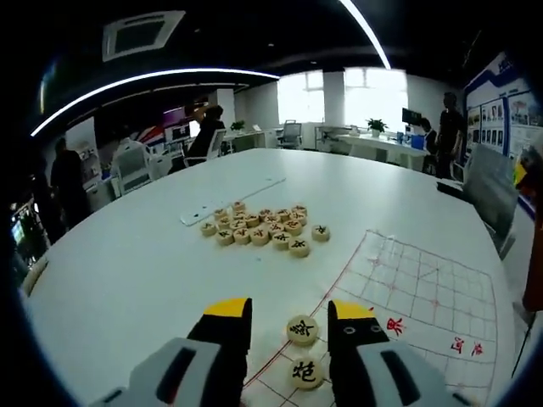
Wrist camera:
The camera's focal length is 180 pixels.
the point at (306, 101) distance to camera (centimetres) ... 436.9
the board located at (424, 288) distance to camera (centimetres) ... 15.1
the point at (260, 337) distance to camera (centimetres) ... 13.3
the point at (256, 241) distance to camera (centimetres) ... 24.6
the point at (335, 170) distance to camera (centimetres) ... 55.5
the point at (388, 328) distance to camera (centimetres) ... 12.4
